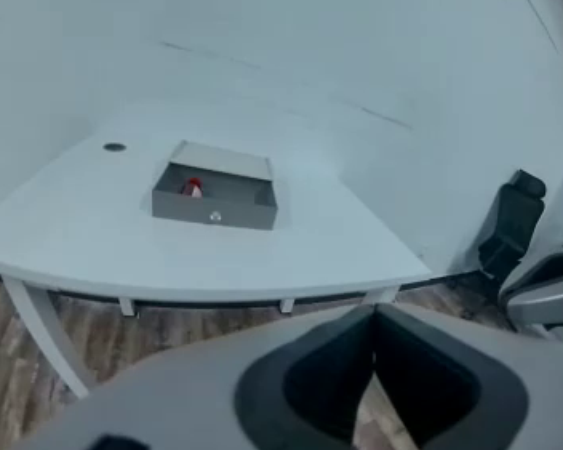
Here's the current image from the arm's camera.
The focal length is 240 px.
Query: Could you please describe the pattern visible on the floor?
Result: The floor has a brown wood-grain plank pattern.
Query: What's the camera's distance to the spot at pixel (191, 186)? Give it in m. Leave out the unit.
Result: 0.532
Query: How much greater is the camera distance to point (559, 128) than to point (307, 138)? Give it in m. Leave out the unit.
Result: 0.201
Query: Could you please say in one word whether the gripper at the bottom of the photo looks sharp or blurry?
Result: Blurry
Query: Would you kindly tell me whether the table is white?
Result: Yes, it is white.
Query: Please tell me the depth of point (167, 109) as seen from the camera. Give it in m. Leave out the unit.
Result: 0.713
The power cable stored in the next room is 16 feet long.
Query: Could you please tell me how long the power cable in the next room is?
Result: The power cable in the next room is 16 feet long.
